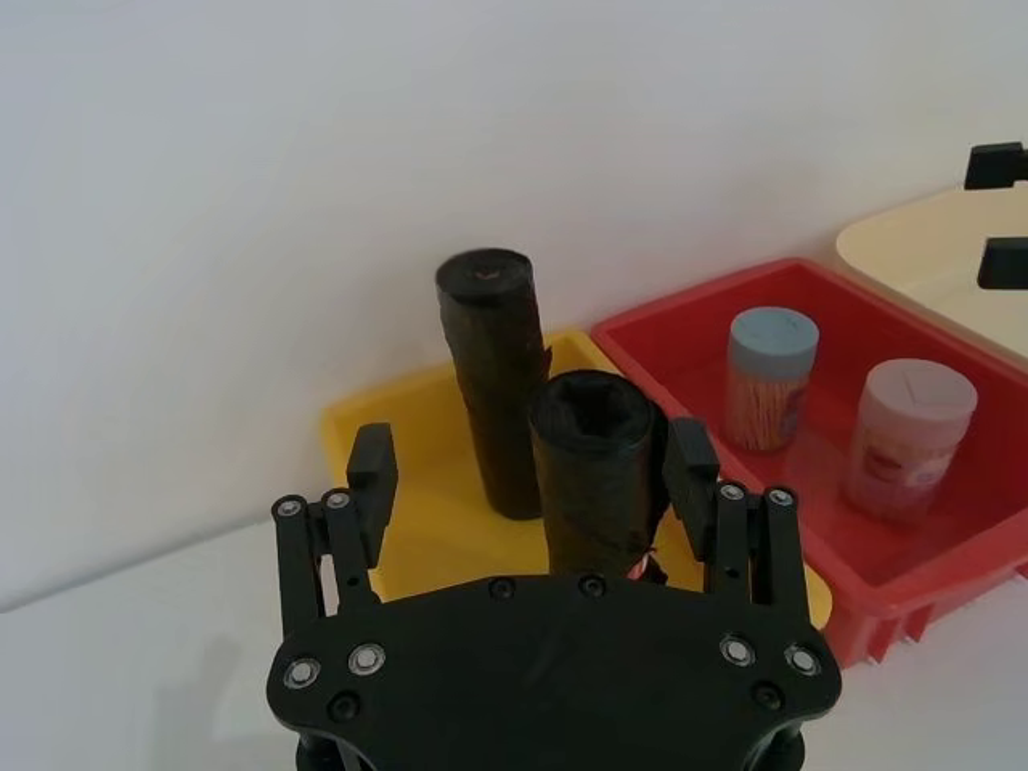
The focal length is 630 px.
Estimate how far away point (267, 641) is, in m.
0.337
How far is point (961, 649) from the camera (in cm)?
30.6
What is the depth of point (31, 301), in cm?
27.4
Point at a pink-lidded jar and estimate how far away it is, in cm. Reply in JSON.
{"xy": [919, 402], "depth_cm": 31.6}
